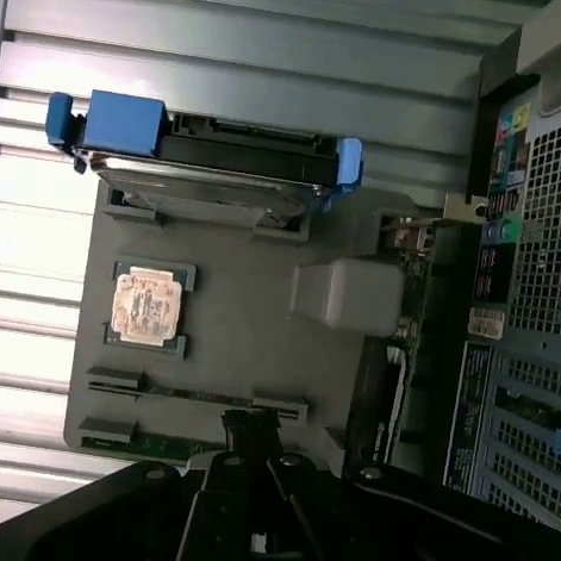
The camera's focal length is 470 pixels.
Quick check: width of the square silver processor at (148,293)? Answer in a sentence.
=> A gripper closing on the square silver processor at (148,293) needs an opening of about 4.4 cm.
